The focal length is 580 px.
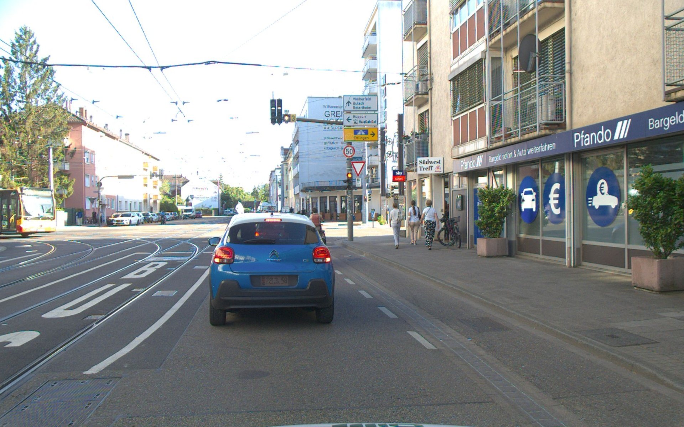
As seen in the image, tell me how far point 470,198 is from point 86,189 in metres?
63.5

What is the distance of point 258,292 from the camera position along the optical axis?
727cm

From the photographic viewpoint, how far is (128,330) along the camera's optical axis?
740cm

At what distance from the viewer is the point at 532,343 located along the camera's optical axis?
659 cm

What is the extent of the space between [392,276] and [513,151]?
468 cm

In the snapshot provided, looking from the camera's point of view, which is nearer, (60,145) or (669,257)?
(669,257)

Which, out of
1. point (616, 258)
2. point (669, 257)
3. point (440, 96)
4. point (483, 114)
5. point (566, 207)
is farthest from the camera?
point (440, 96)

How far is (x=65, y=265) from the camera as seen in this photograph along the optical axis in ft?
53.7

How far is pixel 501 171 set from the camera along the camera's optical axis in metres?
17.3

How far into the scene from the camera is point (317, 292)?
740cm

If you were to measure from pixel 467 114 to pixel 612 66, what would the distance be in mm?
6709

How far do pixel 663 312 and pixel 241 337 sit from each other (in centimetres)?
552

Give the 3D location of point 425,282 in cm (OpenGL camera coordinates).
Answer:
(166, -148, -1227)

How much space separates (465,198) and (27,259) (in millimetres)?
14959

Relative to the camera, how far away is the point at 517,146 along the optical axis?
14.8 metres

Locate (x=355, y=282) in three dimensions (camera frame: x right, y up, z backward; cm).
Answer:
(17, -151, -1263)

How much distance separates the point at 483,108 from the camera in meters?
16.7

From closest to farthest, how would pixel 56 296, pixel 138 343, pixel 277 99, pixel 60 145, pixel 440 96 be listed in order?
1. pixel 138 343
2. pixel 56 296
3. pixel 440 96
4. pixel 277 99
5. pixel 60 145

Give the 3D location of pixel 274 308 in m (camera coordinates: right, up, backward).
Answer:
(-0.97, -1.24, -7.59)

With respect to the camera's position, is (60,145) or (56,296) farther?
(60,145)

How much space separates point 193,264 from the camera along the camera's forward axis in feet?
54.8

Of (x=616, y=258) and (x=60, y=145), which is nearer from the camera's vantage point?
(x=616, y=258)

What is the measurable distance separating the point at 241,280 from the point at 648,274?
6513 mm
